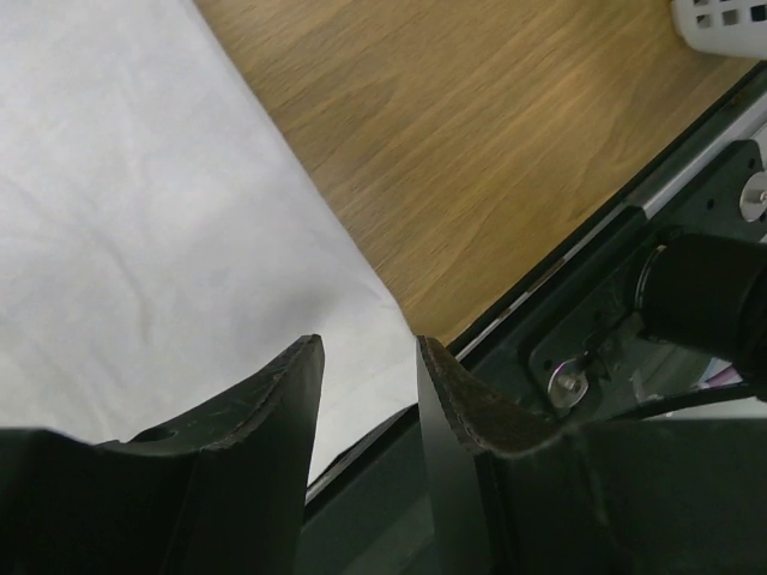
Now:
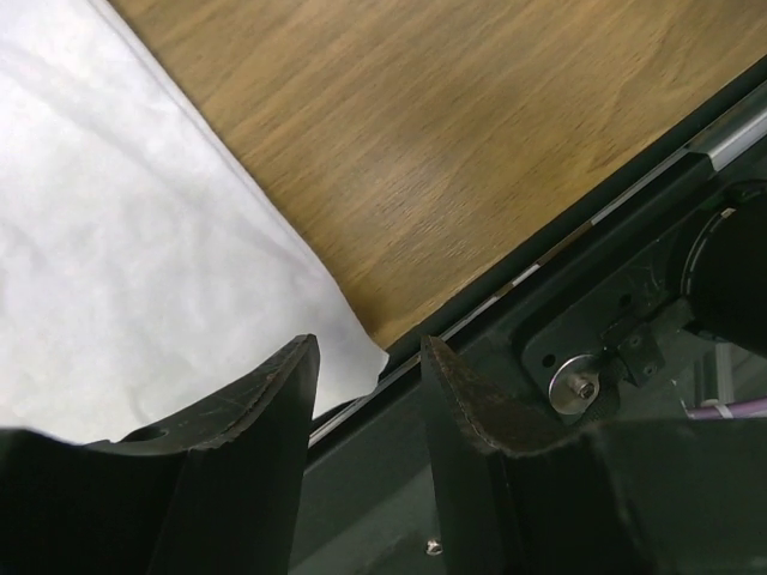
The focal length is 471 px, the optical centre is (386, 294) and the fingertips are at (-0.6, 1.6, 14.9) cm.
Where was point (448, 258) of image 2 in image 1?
[477, 287]
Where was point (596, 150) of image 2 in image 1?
[573, 205]
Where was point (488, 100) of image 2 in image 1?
[504, 170]
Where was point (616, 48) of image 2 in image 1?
[584, 135]
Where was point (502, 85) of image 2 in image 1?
[513, 160]
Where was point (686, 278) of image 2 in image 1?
[638, 296]
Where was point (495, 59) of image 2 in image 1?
[509, 141]
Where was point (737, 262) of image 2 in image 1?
[672, 283]
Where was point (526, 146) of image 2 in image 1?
[529, 202]
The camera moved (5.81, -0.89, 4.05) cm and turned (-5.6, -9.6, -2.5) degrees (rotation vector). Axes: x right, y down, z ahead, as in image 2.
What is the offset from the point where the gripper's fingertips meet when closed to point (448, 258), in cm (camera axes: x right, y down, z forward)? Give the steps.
Same point in image 1: (477, 287)
Lens distortion: small
Without the rotation = (477, 287) rotated by (5.6, 9.6, 2.5) degrees = (565, 245)
Disparity in x = 565 - 448 = 117 px
Pixels from centre = 565 - 386 = 179 px
Depth = (focal length × move right - pixels from centre × move ahead) / disparity = (471 × 5.81 - 179 × 4.05) / 117 = (2736.51 - 724.95) / 117 = 2011.56 / 117 = 17.2 cm
Right of the camera = (x - centre x) × depth / focal length = (448 - 386) × 17.2 / 471 = 2.3 cm
Down from the camera = (y - centre y) × depth / focal length = (258 - 294) × 17.2 / 471 = -1.3 cm
From the fingertips = (right, down, depth) - fingertips = (2.3, -1.3, 17.2) - (-0.6, 1.6, 14.9) = (2.9, -2.9, 2.3) cm
Is that point where the fingertips would close? no
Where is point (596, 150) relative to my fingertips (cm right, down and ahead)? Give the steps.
Same point in image 1: (573, 205)
Lens distortion: small
Without the rotation = (573, 205) rotated by (5.6, 9.6, 2.5) degrees = (683, 157)
Disparity in x = 683 - 596 = 87 px
Pixels from centre = 683 - 386 = 297 px
Depth = (focal length × move right - pixels from centre × move ahead) / disparity = (471 × 5.81 - 297 × 4.05) / 87 = (2736.51 - 1202.85) / 87 = 1533.66 / 87 = 17.6 cm
Right of the camera = (x - centre x) × depth / focal length = (596 - 386) × 17.6 / 471 = 7.8 cm
Down from the camera = (y - centre y) × depth / focal length = (150 - 294) × 17.6 / 471 = -5.4 cm
From the fingertips = (right, down, depth) - fingertips = (7.8, -5.4, 17.6) - (-0.6, 1.6, 14.9) = (8.4, -7.0, 2.7) cm
Is that point where the fingertips would close? no
